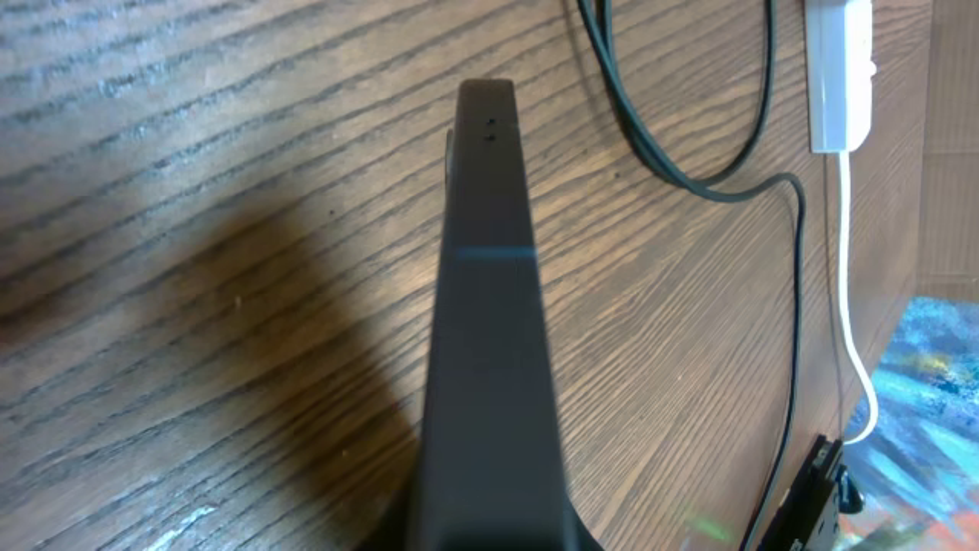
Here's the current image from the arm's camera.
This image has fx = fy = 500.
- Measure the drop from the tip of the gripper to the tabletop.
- about 7 centimeters
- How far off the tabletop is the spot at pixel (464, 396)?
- about 10 centimeters
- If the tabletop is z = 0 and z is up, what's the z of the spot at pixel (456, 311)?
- about 9 centimeters
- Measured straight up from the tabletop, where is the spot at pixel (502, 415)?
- about 10 centimeters
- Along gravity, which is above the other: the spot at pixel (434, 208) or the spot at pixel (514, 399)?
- the spot at pixel (514, 399)
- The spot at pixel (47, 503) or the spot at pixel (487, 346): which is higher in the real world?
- the spot at pixel (487, 346)
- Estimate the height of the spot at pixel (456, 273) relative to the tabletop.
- about 9 centimeters
